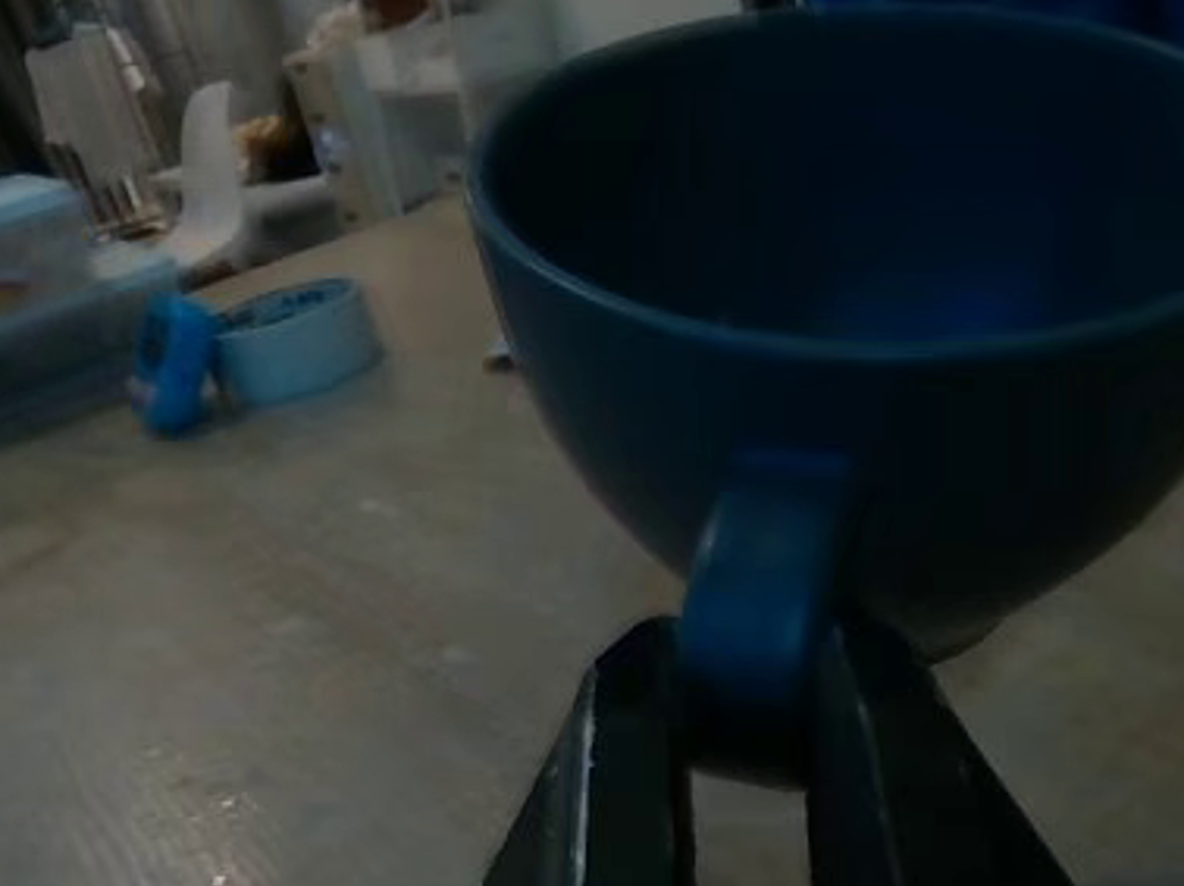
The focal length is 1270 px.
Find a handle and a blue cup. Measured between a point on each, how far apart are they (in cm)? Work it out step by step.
Handle: pixel (768, 558), depth ~ 10.4 cm
Blue cup: pixel (888, 302), depth ~ 19.8 cm
Difference across the image ~ 4.1 cm
Depth difference = 19.8 - 10.4 = 9.4 cm
Straight-line distance = sqrt(difference across the image**2 + depth difference**2) = sqrt(4.1**2 + 9.4**2) = 10.3 cm
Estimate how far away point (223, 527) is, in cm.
51.5
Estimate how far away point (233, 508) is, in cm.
53.3
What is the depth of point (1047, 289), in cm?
18.7
